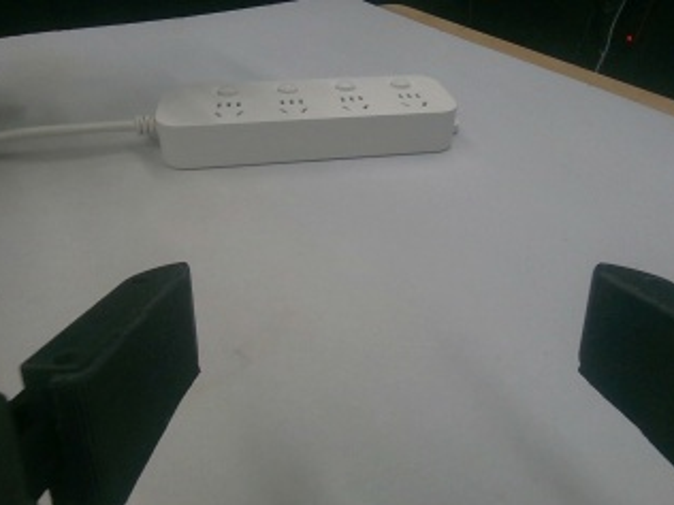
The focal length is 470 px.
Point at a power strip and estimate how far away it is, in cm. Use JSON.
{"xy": [248, 122], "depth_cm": 29.0}
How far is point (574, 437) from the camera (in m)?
0.172
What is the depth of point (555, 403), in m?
0.182
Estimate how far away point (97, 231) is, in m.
0.250
